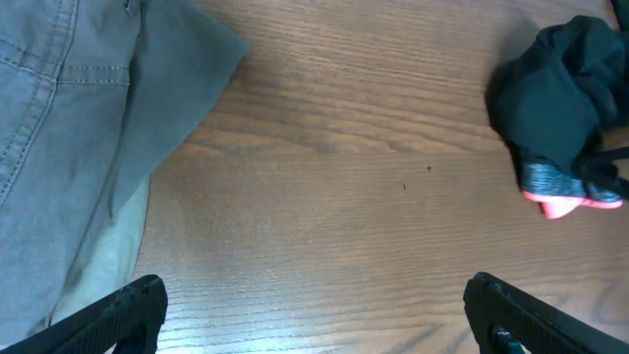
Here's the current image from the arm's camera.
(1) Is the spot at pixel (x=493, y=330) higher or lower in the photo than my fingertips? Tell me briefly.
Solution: In the photo, the spot at pixel (x=493, y=330) appears lower than the fingertips.
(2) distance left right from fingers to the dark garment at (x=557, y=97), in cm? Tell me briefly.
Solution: For the dark garment at (x=557, y=97): 26.5 cm right.
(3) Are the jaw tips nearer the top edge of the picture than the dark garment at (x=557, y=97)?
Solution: No.
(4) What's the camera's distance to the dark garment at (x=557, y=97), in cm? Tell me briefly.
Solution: Its depth is about 34.8 cm.
